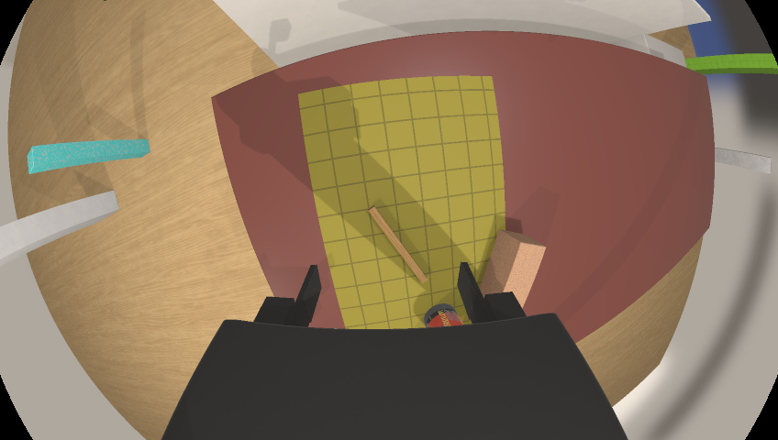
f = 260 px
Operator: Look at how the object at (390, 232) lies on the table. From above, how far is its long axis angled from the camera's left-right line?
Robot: 55°
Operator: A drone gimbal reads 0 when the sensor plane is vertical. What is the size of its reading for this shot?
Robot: 74°
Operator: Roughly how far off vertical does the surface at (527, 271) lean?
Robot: 90°
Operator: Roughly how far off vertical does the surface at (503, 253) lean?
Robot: 0°
